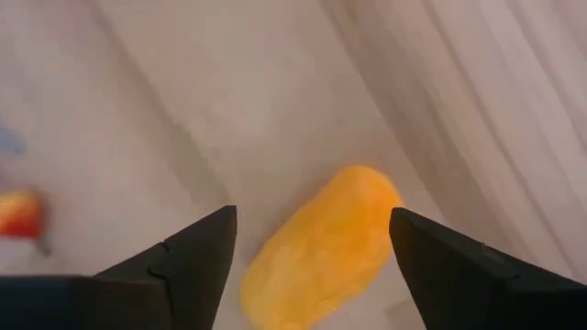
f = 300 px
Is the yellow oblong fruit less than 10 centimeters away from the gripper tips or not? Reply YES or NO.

YES

